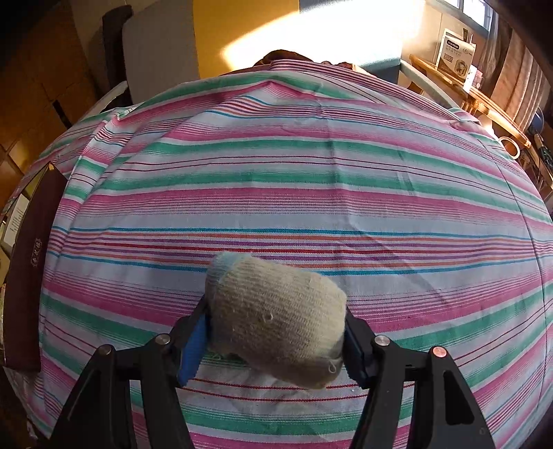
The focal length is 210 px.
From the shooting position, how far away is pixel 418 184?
0.539 ft

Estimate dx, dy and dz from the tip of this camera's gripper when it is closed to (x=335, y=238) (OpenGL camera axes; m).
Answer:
(0.043, 0.038, -0.013)

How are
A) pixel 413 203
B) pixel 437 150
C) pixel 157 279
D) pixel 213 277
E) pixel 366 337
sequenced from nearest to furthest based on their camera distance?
pixel 366 337
pixel 213 277
pixel 157 279
pixel 413 203
pixel 437 150

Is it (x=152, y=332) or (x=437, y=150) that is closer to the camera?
(x=152, y=332)

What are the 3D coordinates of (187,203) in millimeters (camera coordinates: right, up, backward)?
(-69, 31, -161)

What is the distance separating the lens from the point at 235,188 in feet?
0.544

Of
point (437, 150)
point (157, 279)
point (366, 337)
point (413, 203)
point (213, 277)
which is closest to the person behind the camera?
point (366, 337)

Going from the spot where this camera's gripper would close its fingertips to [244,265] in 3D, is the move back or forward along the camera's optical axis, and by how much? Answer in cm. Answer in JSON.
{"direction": "back", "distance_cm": 3.0}

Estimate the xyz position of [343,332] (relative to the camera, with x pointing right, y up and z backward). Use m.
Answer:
(0.032, -0.042, -0.086)

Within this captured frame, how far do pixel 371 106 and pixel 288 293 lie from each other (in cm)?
28.9

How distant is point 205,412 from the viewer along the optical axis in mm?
90

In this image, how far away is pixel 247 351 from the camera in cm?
8.8

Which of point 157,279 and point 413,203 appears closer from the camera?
point 157,279

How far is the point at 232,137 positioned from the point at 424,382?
0.240 metres

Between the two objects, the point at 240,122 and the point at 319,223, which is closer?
the point at 319,223

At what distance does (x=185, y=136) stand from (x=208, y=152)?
0.131 feet

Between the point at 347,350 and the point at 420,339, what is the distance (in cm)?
7.1

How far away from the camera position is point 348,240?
0.464 ft

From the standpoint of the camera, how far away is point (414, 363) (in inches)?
2.42

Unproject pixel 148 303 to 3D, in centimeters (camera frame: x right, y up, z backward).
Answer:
(-8.4, -4.2, -12.3)

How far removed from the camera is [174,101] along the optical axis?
0.757ft

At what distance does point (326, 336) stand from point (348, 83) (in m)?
0.325

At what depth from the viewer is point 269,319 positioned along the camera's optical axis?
8.6 cm

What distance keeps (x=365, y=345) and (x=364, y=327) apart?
13 mm

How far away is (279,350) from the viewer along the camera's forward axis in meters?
0.083

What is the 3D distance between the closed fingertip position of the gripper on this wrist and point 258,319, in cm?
4.3

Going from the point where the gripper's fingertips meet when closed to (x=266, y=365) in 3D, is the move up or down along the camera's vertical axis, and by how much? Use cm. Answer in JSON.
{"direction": "down", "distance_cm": 2.1}
